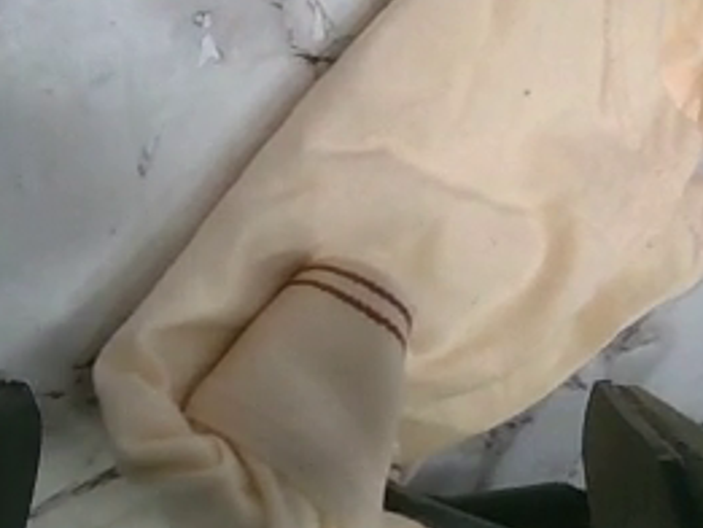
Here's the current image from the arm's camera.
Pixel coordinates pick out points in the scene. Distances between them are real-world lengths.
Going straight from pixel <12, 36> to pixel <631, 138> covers 139 mm.
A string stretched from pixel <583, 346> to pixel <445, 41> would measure 89 mm.
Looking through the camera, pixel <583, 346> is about 241 mm away.
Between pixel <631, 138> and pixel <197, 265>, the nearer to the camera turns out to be pixel <197, 265>.
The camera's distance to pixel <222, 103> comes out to 163 mm.
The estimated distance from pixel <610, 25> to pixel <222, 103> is 86 mm.
